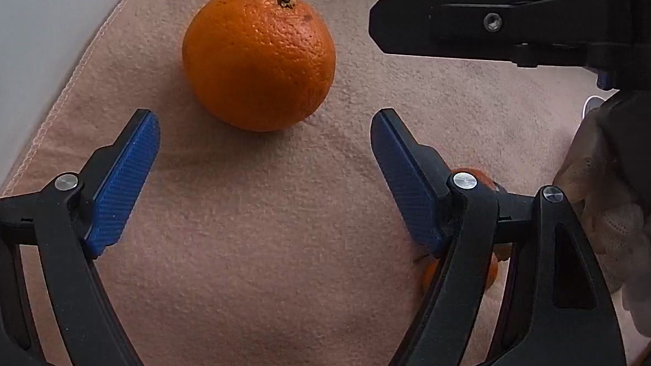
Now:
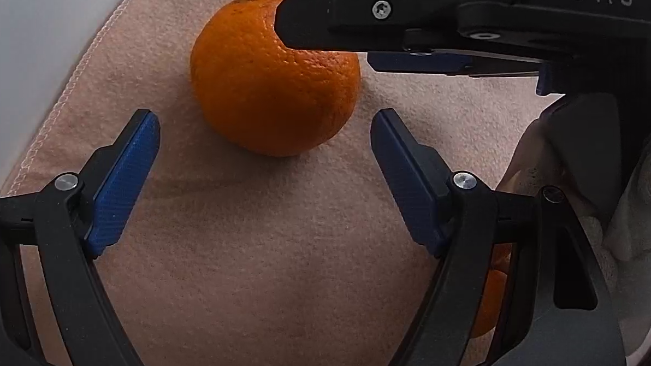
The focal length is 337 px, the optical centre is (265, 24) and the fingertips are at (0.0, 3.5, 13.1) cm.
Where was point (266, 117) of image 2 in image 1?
[247, 93]
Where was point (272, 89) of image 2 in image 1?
[253, 68]
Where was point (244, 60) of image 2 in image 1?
[227, 42]
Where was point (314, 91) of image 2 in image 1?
[289, 68]
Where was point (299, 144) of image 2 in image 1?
[280, 119]
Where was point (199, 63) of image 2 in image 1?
[189, 49]
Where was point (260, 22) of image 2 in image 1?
[240, 10]
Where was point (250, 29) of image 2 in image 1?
[232, 16]
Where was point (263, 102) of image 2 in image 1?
[245, 81]
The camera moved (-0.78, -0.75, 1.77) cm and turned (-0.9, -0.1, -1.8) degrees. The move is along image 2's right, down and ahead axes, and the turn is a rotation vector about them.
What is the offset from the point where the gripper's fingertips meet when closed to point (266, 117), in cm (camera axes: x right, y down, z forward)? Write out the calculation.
Same point in image 1: (247, 93)
Lens distortion: small
Without the rotation = (247, 93) rotated by (0.9, 0.1, 1.8) degrees = (246, 87)
Shift in y = 87 - 117 = -30 px
Pixels from centre = 87 - 24 = 63 px
Depth = (focal length · move down - pixels from centre · move ahead) / shift = (337 · (-0.75) - 63 · 1.77) / (-30) = (-252.75 - 111.51) / (-30) = -364.26 / (-30) = 12.1 cm
Right of the camera = (x - centre x) · depth / focal length = (266 - 265) · 12.1 / 337 = 0.0 cm
Down from the camera = (y - centre y) · depth / focal length = (117 - 24) · 12.1 / 337 = 3.3 cm
Offset = (right, down, depth) - fingertips = (0.0, 3.3, 12.1) - (0.0, 3.5, 13.1) = (0.0, -0.2, -1.0) cm
Is that point where the fingertips would close? yes
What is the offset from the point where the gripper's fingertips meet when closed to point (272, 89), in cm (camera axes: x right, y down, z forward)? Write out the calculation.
Same point in image 1: (253, 68)
Lens distortion: small
Without the rotation = (253, 68) rotated by (0.9, 0.1, 1.8) degrees = (252, 62)
Shift in y = 62 - 89 = -27 px
Pixels from centre = 62 - 24 = 38 px
Depth = (focal length · move down - pixels from centre · move ahead) / shift = (337 · (-0.75) - 38 · 1.77) / (-27) = (-252.75 - 67.26) / (-27) = -320.01 / (-27) = 11.9 cm
Right of the camera = (x - centre x) · depth / focal length = (272 - 265) · 11.9 / 337 = 0.2 cm
Down from the camera = (y - centre y) · depth / focal length = (89 - 24) · 11.9 / 337 = 2.3 cm
Offset = (right, down, depth) - fingertips = (0.2, 2.3, 11.9) - (0.0, 3.5, 13.1) = (0.2, -1.2, -1.2) cm
Is that point where the fingertips would close? maybe
